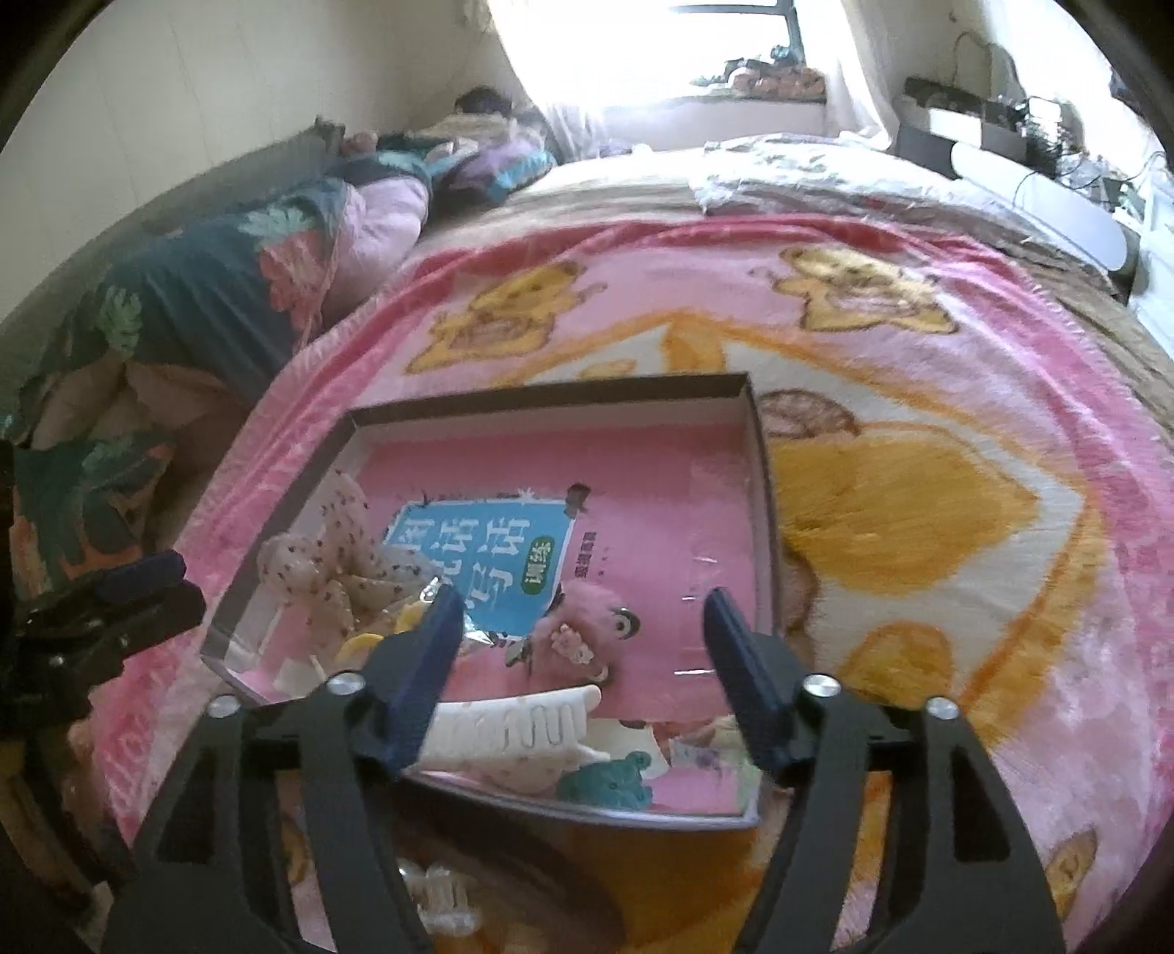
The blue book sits 23 centimetres from the camera.
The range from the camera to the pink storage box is 25 centimetres.
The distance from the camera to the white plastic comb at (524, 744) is 13 centimetres.
